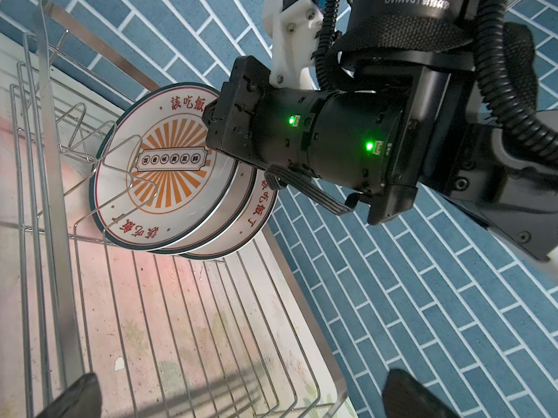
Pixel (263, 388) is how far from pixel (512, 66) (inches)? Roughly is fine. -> roughly 16 in
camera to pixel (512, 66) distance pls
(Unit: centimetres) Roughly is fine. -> roughly 13 cm
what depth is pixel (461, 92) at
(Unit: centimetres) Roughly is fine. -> roughly 14 cm
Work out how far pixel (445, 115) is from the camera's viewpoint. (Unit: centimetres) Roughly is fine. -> roughly 14 cm
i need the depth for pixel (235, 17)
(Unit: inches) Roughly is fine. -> roughly 20 in
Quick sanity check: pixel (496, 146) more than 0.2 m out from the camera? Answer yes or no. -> no
